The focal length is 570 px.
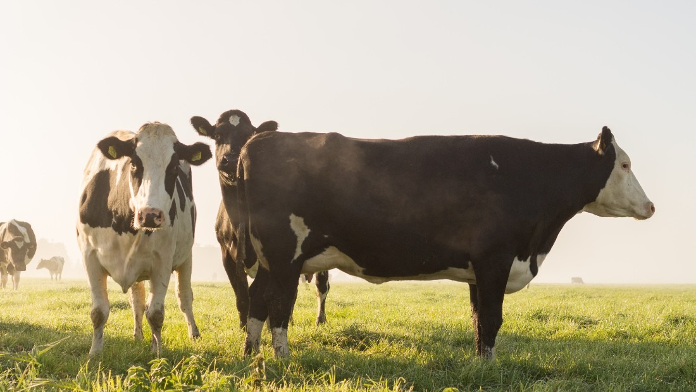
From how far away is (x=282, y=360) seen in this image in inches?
215

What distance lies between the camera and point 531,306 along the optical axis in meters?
13.4

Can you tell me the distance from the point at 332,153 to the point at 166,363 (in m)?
2.95

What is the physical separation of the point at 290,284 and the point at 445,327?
3952 millimetres

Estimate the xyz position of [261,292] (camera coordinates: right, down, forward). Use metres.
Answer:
(-0.99, 1.11, 6.56)

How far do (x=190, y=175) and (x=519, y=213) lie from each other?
5597 mm

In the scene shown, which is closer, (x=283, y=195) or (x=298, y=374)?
(x=298, y=374)

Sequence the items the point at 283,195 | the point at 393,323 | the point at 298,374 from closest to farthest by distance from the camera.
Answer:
the point at 298,374, the point at 283,195, the point at 393,323

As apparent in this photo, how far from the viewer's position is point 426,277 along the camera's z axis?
6594mm

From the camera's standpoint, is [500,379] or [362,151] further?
[362,151]

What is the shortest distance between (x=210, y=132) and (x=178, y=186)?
2.00m

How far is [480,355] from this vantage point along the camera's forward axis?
6.11 meters

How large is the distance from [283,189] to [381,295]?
12442 mm

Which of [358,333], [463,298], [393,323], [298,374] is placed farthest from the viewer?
[463,298]

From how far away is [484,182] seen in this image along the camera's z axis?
21.0 feet

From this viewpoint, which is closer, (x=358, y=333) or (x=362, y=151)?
(x=362, y=151)

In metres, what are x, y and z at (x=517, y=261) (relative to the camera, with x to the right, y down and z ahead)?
(1.95, 0.75, 6.55)

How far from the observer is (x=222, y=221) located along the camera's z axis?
899cm

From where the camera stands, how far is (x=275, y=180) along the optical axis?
6219 millimetres

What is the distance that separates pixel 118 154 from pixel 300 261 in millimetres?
2683

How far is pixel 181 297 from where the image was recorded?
8.98 metres

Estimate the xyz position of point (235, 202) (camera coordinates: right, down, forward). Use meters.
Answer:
(-1.62, 0.10, 8.20)

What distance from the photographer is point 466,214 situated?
625 cm
